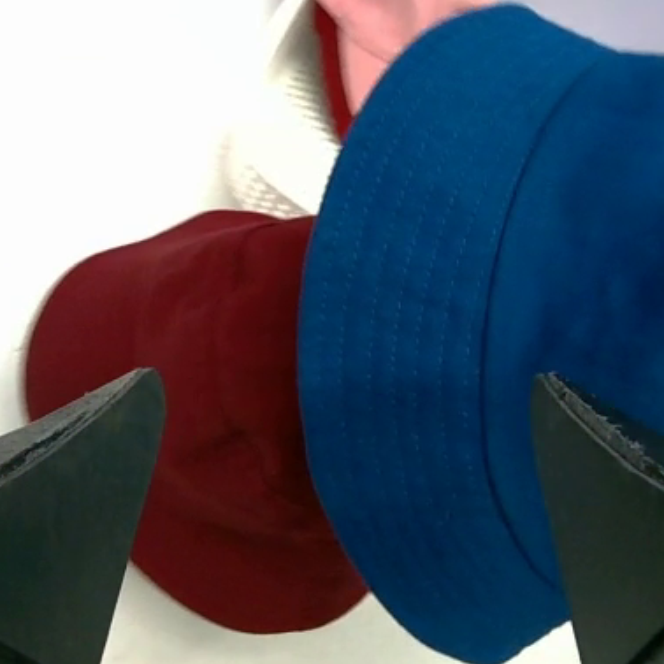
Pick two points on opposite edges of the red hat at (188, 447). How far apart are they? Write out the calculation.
Real size: about 19.6 cm
Edge pixels: (158, 235), (213, 621)
Size in the image = sqrt((213 - 158)^2 + (621 - 235)^2) = 390 px
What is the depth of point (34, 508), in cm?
9.2
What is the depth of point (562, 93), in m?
0.21
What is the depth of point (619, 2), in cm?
82.0
